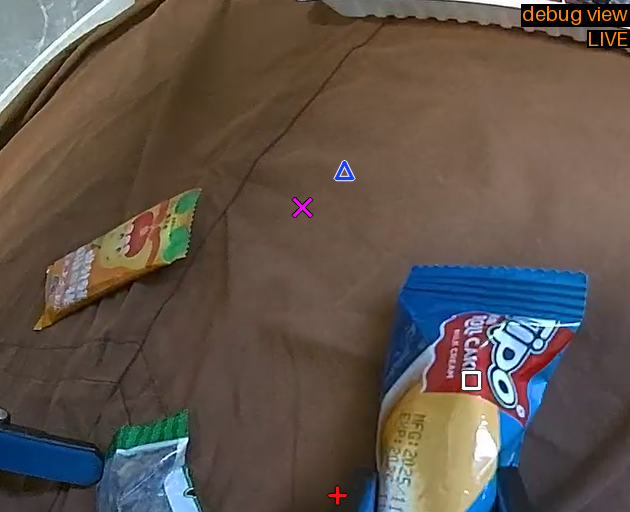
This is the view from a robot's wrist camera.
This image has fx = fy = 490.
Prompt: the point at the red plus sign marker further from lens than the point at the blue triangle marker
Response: no

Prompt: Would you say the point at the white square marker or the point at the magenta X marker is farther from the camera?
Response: Ranking the point at the white square marker and the point at the magenta X marker by depth, the farther comes out as the point at the magenta X marker.

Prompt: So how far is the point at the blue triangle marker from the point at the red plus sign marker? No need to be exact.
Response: Between the point at the blue triangle marker and the point at the red plus sign marker, the distance is 14 cm.

